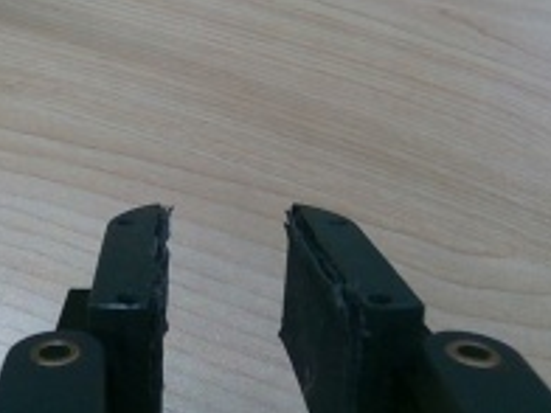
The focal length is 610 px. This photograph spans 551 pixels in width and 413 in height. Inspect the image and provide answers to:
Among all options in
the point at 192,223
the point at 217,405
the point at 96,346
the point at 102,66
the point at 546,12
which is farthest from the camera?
the point at 546,12

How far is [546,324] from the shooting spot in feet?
0.54

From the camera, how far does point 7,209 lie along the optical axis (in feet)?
0.55

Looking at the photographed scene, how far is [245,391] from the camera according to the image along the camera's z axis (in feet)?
0.48

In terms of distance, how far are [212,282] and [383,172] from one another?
63 millimetres

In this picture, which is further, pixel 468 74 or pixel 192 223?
pixel 468 74

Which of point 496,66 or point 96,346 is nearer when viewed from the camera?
point 96,346

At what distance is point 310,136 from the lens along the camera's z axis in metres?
0.19

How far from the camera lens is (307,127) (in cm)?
19.5

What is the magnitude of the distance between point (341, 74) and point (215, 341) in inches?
4.06

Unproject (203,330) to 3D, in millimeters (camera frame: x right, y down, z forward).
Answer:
(-18, 31, 154)

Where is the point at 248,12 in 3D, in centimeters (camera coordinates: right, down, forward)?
(-1.0, -7.0, 22.4)

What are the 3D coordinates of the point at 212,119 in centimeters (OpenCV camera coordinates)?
(-2.0, -2.8, 19.3)

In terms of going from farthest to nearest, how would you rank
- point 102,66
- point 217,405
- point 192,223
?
point 102,66, point 192,223, point 217,405

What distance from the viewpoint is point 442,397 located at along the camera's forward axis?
2.71 inches

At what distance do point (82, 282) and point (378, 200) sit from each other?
86 millimetres

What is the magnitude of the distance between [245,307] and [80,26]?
0.12 m

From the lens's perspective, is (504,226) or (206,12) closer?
(504,226)

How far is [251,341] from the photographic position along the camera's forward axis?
0.504 ft

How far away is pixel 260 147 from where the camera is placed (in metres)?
0.19

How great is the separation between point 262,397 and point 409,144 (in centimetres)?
9.1

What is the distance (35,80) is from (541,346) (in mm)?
168

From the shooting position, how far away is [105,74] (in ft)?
0.66
